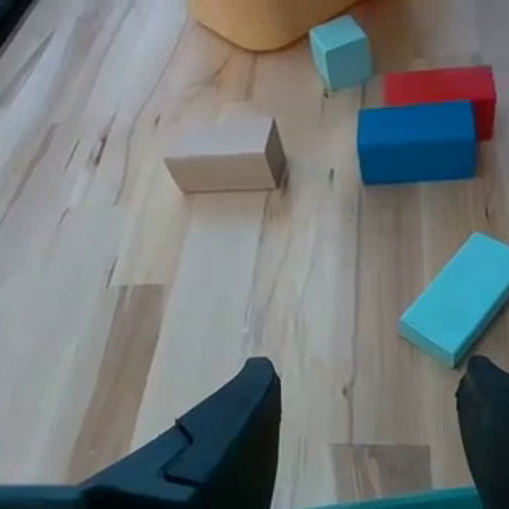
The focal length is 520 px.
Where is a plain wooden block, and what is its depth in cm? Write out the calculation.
Location: (227, 158)
Endpoints: (167, 155), (282, 150)
Apparent size = √((282 - 167)² + (155 - 150)²) = 115 px
Real size ≈ 6.5 cm
Depth = focal length × real size / apparent size = 520 × 6.5 / 115 = 29.4 cm
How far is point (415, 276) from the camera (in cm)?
25.4
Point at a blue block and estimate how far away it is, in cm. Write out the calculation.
Location: (451, 312)
Endpoints: (438, 275), (492, 318)
Apparent size = √((492 - 438)² + (318 - 275)²) = 69 px
Real size ≈ 3.0 cm
Depth = focal length × real size / apparent size = 520 × 3.0 / 69 = 22.6 cm
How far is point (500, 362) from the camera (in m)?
0.22
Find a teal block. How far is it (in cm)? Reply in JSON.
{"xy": [341, 50], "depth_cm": 32.3}
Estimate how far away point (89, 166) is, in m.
0.34
